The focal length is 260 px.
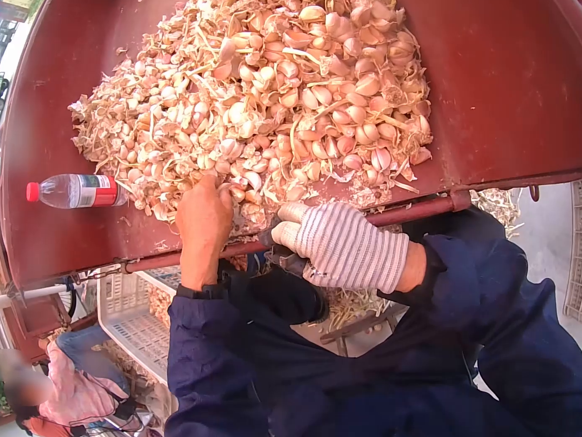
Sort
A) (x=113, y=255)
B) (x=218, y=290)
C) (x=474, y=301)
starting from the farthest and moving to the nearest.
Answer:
(x=113, y=255), (x=218, y=290), (x=474, y=301)

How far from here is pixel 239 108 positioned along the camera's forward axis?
0.310 meters

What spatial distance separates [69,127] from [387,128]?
1.985 feet

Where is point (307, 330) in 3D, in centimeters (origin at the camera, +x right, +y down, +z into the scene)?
(6.0, 36.1, 77.5)

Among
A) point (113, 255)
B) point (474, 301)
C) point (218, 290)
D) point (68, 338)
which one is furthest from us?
point (68, 338)

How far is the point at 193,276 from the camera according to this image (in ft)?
0.893

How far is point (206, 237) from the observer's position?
0.942 ft

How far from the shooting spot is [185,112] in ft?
1.179

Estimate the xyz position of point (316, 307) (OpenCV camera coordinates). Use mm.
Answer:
(74, 242, 678)

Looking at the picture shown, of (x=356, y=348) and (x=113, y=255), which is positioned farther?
(x=356, y=348)

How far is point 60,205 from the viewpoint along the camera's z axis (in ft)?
1.090

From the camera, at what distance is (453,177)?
275 millimetres

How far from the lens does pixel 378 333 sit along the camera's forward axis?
0.698 meters

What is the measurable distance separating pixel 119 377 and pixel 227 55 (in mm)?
1392

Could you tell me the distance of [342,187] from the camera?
326 millimetres

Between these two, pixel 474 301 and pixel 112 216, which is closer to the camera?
pixel 474 301

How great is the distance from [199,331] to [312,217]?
0.170 meters

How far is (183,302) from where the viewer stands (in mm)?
255

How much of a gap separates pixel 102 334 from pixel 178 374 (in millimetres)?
1058

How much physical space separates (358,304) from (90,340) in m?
1.160

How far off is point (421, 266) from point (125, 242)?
1.767 ft

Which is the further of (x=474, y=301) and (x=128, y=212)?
(x=128, y=212)

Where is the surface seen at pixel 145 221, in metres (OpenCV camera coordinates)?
(-0.285, 0.006, 0.447)
